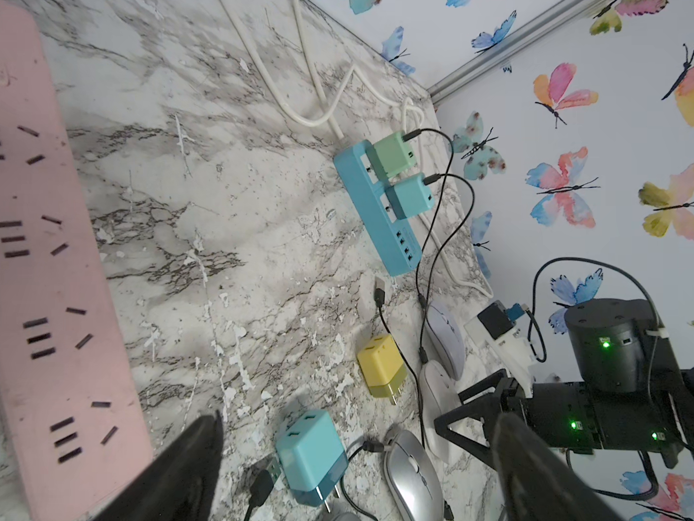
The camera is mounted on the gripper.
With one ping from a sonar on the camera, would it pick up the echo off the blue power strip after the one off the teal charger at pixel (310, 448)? Yes.
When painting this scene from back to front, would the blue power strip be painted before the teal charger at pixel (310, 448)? Yes.
